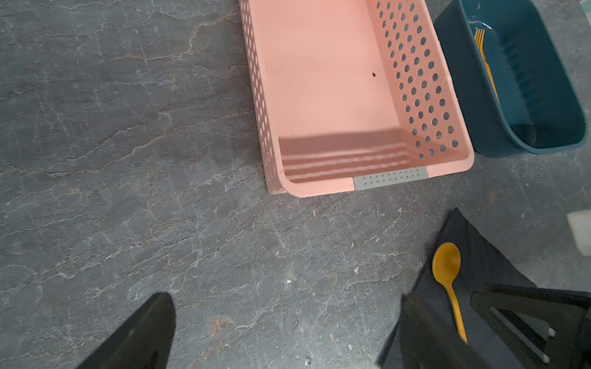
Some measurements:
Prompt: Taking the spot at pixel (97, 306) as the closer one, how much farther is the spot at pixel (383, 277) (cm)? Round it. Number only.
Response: 9

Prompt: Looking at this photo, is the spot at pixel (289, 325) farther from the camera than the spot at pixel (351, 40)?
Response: Nope

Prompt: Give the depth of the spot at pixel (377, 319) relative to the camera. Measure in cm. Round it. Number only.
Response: 32

